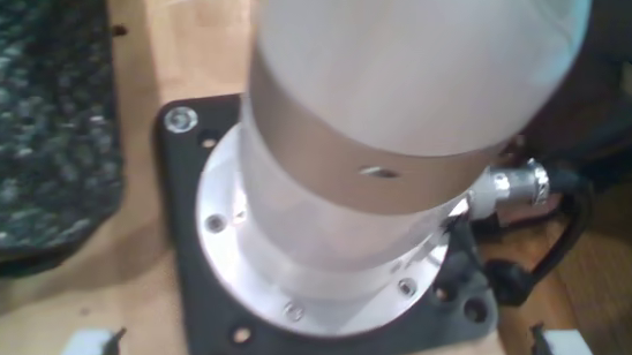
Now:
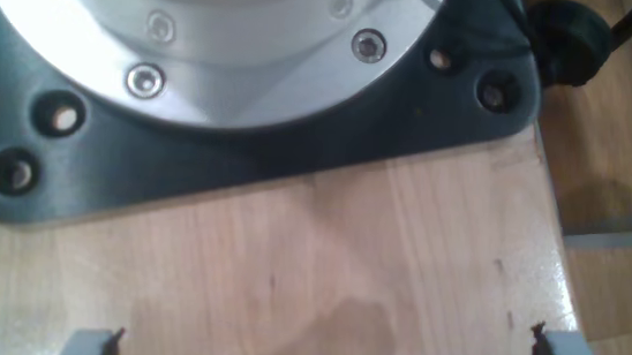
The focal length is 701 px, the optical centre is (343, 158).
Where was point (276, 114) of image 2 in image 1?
[363, 327]
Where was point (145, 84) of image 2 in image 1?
[294, 313]
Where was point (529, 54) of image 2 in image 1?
[489, 289]
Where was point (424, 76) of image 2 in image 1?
[434, 303]
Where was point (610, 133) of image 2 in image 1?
hidden
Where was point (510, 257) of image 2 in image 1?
out of view
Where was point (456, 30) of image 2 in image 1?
[450, 279]
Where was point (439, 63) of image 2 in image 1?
[441, 295]
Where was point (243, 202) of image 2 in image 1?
out of view
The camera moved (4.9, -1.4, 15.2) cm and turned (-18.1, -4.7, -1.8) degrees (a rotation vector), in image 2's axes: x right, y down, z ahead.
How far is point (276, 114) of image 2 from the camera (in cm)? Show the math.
Same point in image 1: (363, 327)
Lens distortion: small
With the camera's turn undone = (363, 327) rotated by (18.1, 4.7, 1.8) degrees = (418, 104)
Shift in x = 418 - 276 = 142 px
Pixels from centre = 418 - 343 = 75 px
Depth = (focal length * move right - pixels from centre * move ahead) / shift = (701 * 4.9 - 75 * 15.2) / 142 = (3434.9 - 1140) / 142 = 2294.9 / 142 = 16.2 cm
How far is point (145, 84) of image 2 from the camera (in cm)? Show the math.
Same point in image 1: (294, 313)
Lens distortion: small
With the camera's turn undone = (294, 313) rotated by (18.1, 4.7, 1.8) degrees = (351, 88)
Shift in x = 351 - 145 = 206 px
Pixels from centre = 351 - 343 = 8 px
Depth = (focal length * move right - pixels from centre * move ahead) / shift = (701 * 4.9 - 8 * 15.2) / 206 = (3434.9 - 121.6) / 206 = 3313.3 / 206 = 16.1 cm
